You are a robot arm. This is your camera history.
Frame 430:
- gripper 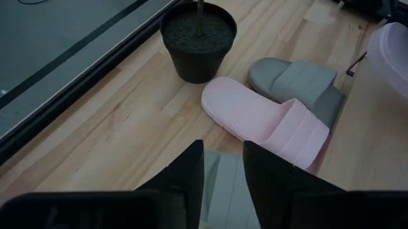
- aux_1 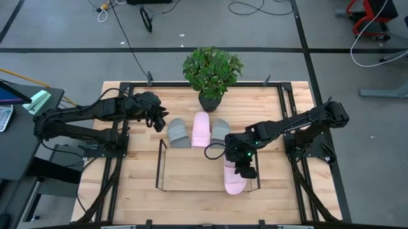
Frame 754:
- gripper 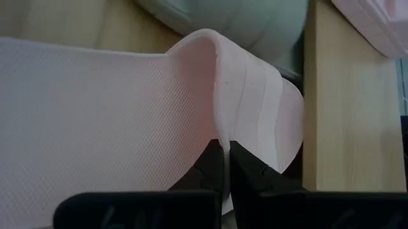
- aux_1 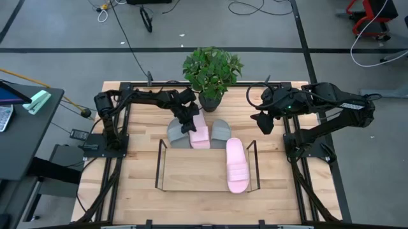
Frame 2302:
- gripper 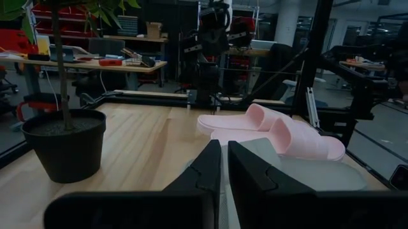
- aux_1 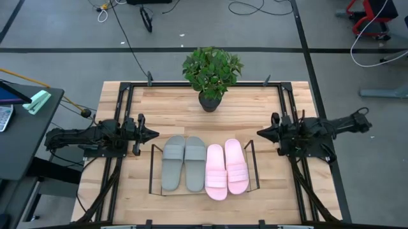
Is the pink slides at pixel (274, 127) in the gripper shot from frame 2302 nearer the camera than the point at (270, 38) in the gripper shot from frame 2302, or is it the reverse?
pink slides at pixel (274, 127) in the gripper shot from frame 2302

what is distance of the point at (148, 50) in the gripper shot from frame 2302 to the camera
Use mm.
4564

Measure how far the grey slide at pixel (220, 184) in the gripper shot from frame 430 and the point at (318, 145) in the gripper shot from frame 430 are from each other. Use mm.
162

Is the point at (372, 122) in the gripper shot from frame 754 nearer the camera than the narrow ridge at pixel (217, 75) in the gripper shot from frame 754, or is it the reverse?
narrow ridge at pixel (217, 75) in the gripper shot from frame 754

